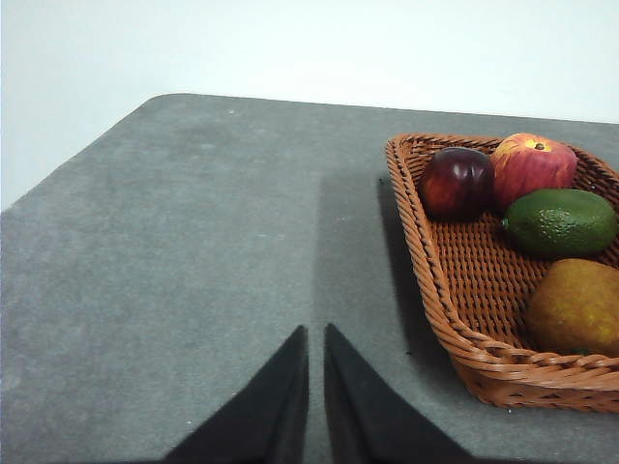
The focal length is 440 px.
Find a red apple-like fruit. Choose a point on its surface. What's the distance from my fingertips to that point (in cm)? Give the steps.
Where the fingertips would meet: pixel (320, 337), depth ~ 12.3 cm
Red apple-like fruit: pixel (529, 161), depth ~ 36.4 cm
Ahead = object depth - fingertip depth = 36.4 - 12.3 = 24.1 cm
Right of the fingertips ~ 17.4 cm
Down from the fingertips ~ -8.8 cm
Straight-line distance = sqrt(ahead**2 + right**2 + down**2) = sqrt(24.1**2 + 17.4**2 + (-8.8)**2) = 31.0 cm
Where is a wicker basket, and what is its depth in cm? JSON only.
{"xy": [476, 280], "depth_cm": 32.5}
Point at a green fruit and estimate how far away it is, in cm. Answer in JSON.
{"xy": [553, 222], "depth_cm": 32.5}
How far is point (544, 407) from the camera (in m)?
0.242
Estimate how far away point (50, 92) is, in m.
0.700
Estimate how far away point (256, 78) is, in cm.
69.3
